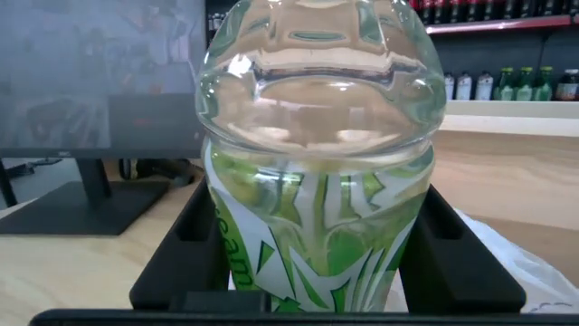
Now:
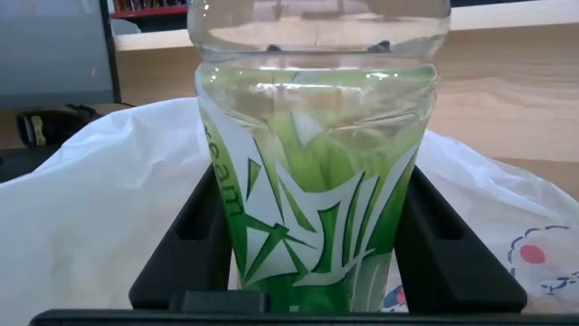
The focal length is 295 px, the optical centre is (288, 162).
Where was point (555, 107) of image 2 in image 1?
out of view
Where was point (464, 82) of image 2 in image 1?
[498, 158]
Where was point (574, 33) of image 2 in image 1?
out of view
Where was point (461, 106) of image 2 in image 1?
[495, 177]
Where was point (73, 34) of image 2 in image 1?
[186, 107]
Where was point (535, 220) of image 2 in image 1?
[547, 297]
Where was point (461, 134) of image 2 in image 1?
[495, 200]
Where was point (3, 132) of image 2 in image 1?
[108, 167]
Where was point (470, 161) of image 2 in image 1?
[498, 245]
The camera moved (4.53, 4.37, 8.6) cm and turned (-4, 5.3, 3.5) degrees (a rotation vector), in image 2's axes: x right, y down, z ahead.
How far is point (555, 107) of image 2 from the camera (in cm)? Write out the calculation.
Match in image 1: out of view, so can't triangulate
Estimated depth ≈ 32.8 cm
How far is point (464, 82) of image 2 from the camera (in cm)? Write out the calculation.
Match in image 1: (498, 158)
Lens distortion: small
Without the rotation = (498, 158) rotated by (4, -5.3, -3.5) degrees = (459, 127)
Disparity in y = 127 - 82 = 45 px
Pixels from centre = 127 - 162 = -35 px
Depth = (focal length * move down - pixels from centre * move ahead) / disparity = (295 * 4.37 - (-35) * 8.6) / 45 = (1289.15 - (-301)) / 45 = 1590.15 / 45 = 35.3 cm
